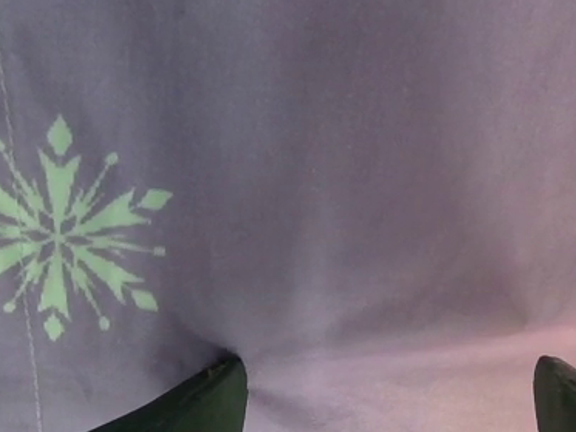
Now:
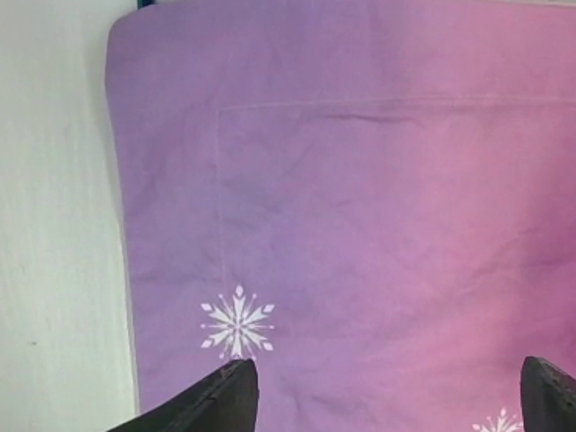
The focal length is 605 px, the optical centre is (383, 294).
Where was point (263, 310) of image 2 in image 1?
[130, 198]
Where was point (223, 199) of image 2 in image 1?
out of view
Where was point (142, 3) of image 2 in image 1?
out of view
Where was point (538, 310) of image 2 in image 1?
out of view
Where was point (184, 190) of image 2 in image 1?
out of view
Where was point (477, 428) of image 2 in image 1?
out of view
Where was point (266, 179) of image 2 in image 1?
out of view
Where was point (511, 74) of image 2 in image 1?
out of view
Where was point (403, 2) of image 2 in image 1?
out of view
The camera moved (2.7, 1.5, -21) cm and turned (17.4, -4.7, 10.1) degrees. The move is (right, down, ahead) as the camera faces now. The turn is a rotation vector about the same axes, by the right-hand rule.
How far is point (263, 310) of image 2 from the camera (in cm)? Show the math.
In image 1: (130, 198)
Lens distortion: small
With the camera's turn undone = (130, 198) rotated by (-17.4, 4.7, -10.1) degrees = (188, 423)
Disparity in y = 423 − 310 = 113 px
Pixels from centre = 423 − 294 = 129 px
Depth = (focal length × move down − pixels from centre × move ahead) / disparity = (605 × 1.5 − 129 × (-21)) / 113 = (907.5 − (-2709)) / 113 = 3616.5 / 113 = 32.0 cm
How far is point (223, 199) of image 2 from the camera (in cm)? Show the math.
In image 1: out of view, so can't triangulate
Estimated depth ≈ 30.0 cm
